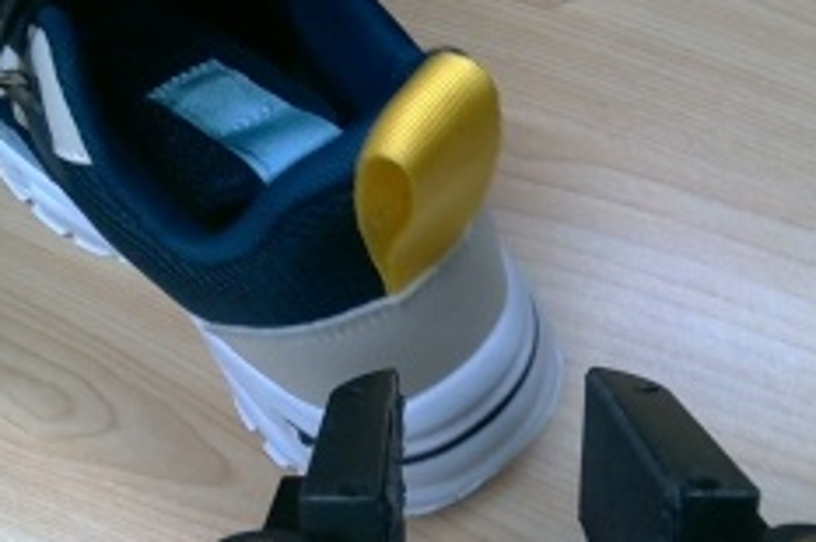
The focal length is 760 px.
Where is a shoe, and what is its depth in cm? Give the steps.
Position in the image: (225, 127)
Edges: (148, 274), (401, 28)
Size in the image = sqrt((401 - 148)**2 + (274 - 28)**2) = 353 px
Real size ~ 7.1 cm
Depth = focal length * real size / size in the image = 760 * 7.1 / 353 = 15.3 cm
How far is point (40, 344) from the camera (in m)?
0.219
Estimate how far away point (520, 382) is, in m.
0.175
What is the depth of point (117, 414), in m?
0.211
